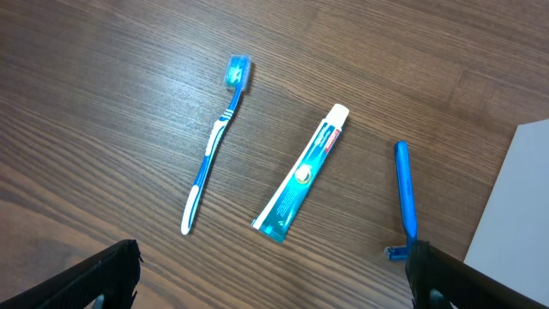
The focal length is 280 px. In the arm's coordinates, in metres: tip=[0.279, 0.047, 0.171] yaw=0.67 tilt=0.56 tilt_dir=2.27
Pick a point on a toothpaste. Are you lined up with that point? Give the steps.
Toothpaste: pixel (273, 220)
Where the gripper would land: (277, 209)
Error right in the image ≈ -0.003 m
Error up in the image ≈ -0.010 m
Image right, in the arm's axes = (cos(yaw), sin(yaw)) = (cos(0.67), sin(0.67)) = (0.784, 0.621)
Image up, in the arm's axes = (-sin(yaw), cos(yaw)) = (-0.621, 0.784)
Move = error right × image right + error up × image up = -0.003 × (0.784, 0.621) + (-0.010) × (-0.621, 0.784) = (0.004, -0.010) m
Target = tip + move = (0.279, 0.047) + (0.004, -0.010) = (0.283, 0.037) m
Distance to move = √(0.004² + (-0.010)²) = 0.011 m
Lined up (within 0.02 m)? 0.011 < 0.02, so yes
